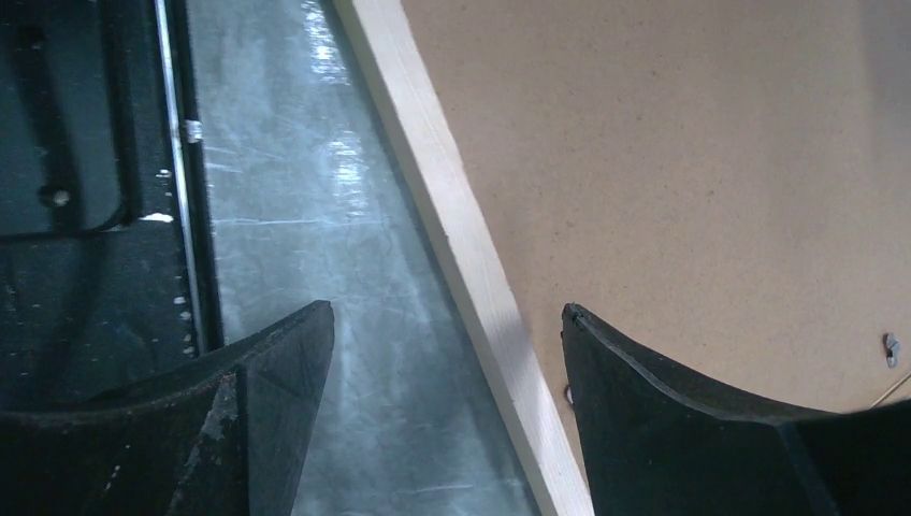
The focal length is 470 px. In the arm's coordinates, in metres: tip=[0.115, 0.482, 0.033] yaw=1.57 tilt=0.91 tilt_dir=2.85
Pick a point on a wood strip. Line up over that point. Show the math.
Wood strip: pixel (453, 247)
Going straight down, the gripper lands at: (426, 306)
Offset right in the image ≈ 0.003 m
Offset up in the image ≈ 0.022 m
Image right, in the arm's axes = (cos(yaw), sin(yaw)) = (cos(1.57), sin(1.57)) = (0.001, 1.000)
Image up, in the arm's axes = (-sin(yaw), cos(yaw)) = (-1.000, 0.001)
Move = offset right × image right + offset up × image up = 0.003 × (0.001, 1.000) + 0.022 × (-1.000, 0.001) = (-0.022, 0.003) m
Target = tip + move = (0.115, 0.482) + (-0.022, 0.003) = (0.093, 0.485) m
Length of the move = √((-0.022)² + 0.003²) = 0.022 m
Lined up before moving (within 0.02 m)? 0.022 ≥ 0.02, so no
